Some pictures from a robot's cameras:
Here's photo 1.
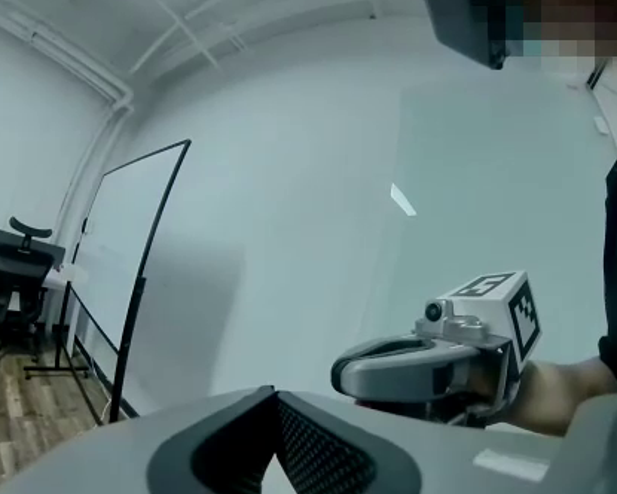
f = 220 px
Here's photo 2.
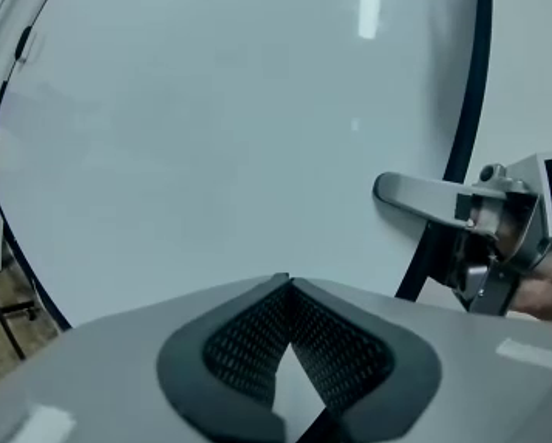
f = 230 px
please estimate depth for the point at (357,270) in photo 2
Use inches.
About 7.6 in.
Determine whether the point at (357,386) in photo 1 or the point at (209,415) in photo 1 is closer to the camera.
The point at (209,415) in photo 1.
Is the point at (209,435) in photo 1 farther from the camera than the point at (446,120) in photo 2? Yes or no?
No.
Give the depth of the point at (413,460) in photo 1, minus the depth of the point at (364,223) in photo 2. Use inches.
-5.3 in.
